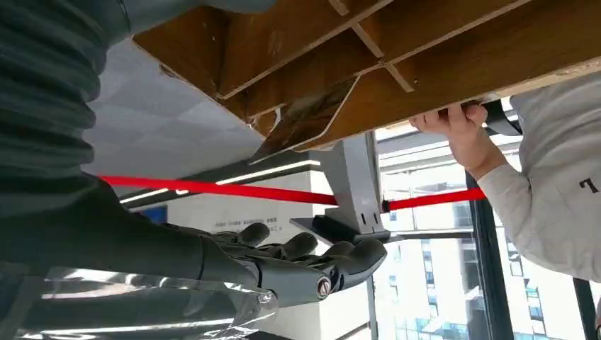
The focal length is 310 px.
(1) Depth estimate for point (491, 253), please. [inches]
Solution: I'd say 112.2 inches.
